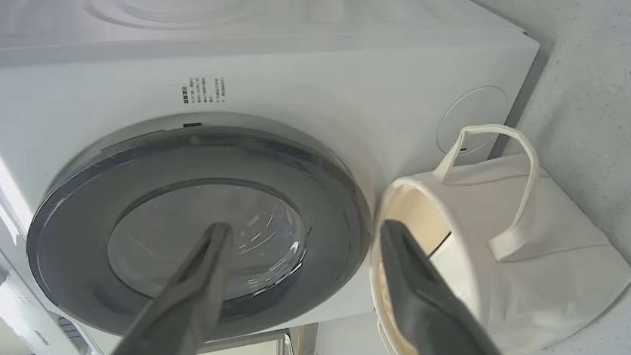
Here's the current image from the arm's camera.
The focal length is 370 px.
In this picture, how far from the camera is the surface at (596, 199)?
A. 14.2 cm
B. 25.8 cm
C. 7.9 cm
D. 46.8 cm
D
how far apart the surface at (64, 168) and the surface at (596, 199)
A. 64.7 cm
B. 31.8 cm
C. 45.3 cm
A
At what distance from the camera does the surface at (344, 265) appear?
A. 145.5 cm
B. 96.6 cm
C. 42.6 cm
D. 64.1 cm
D
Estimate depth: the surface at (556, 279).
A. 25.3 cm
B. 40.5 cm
B
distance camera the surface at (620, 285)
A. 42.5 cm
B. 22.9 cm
A
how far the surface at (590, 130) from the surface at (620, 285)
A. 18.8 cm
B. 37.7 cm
A
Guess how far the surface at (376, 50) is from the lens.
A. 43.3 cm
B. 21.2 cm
A
